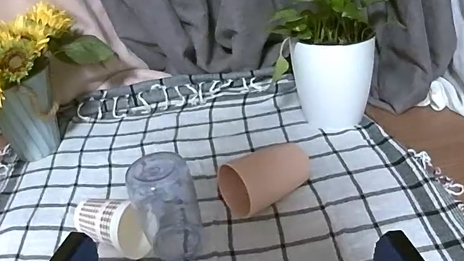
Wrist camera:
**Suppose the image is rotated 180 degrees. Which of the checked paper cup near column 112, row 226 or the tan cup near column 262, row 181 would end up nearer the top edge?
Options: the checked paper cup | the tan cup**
the checked paper cup

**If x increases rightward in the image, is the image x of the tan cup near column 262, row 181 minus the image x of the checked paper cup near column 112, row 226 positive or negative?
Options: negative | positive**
positive

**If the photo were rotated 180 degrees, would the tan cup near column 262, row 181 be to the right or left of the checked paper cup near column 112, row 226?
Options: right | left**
left

